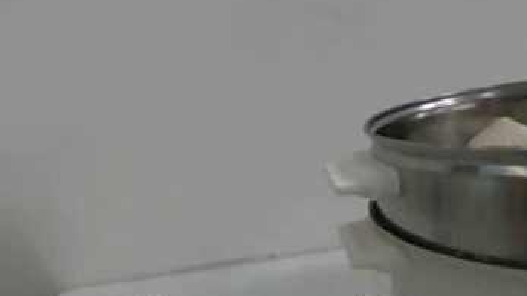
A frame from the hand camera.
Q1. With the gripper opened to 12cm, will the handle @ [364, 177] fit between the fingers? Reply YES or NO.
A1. YES

